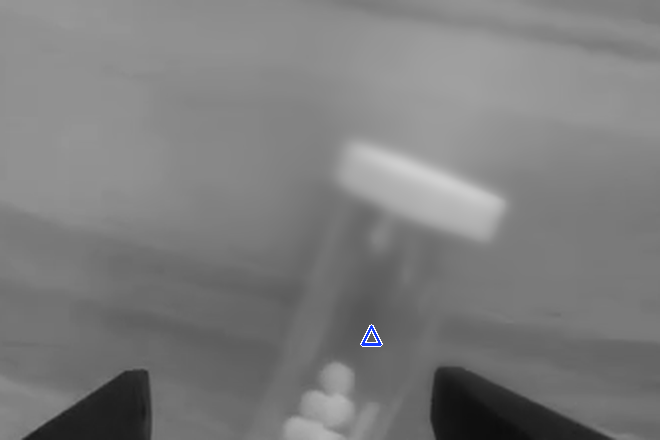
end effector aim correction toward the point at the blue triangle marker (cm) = right by 1.5, then up by 0.3
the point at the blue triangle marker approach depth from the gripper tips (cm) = 1.6
